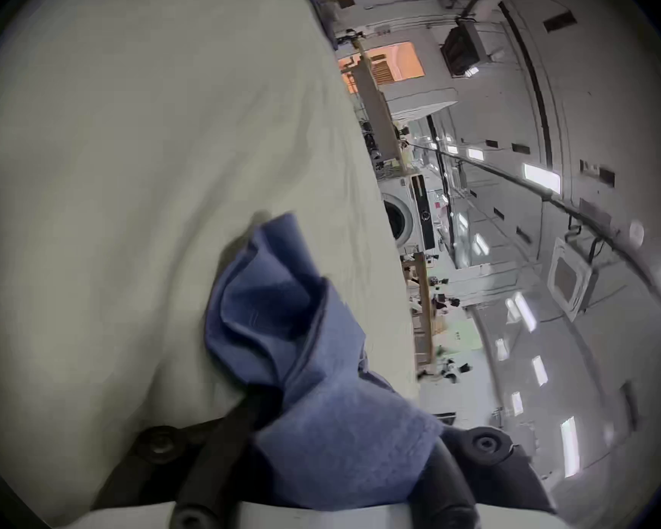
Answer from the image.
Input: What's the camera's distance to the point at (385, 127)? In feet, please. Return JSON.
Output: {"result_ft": 4.0}
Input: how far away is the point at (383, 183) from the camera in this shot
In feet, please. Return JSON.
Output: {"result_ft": 4.4}
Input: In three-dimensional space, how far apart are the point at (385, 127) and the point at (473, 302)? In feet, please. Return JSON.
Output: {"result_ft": 22.0}
